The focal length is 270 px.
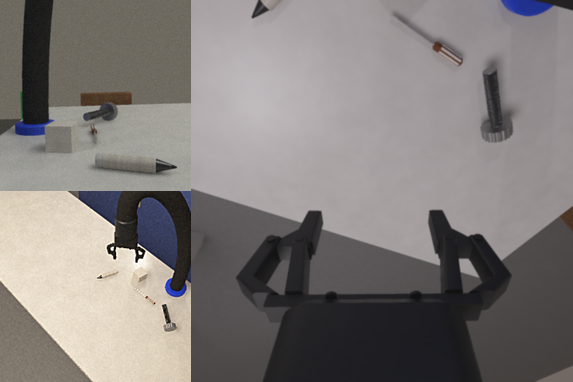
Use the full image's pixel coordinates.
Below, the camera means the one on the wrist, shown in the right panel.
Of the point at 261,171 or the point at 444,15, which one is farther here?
the point at 261,171

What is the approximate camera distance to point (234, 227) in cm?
152.1

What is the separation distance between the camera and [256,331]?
2291 millimetres

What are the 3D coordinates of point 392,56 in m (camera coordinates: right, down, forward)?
(0.015, -0.187, 0.382)

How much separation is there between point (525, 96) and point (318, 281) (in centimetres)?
182.0

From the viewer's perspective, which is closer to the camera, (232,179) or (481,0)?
(481,0)

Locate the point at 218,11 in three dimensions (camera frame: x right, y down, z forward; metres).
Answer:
(-0.197, -0.216, 0.330)

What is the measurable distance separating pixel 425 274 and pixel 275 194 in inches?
66.75

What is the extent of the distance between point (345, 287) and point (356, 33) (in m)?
1.901

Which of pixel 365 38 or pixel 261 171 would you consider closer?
pixel 365 38

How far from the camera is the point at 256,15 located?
328 mm

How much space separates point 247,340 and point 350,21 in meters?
2.772

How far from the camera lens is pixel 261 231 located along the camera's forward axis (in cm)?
156.2

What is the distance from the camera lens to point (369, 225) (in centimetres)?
59.3

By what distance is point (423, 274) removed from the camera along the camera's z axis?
6.568 ft

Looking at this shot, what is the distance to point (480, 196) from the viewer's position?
0.571m

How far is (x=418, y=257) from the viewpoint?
0.684 m
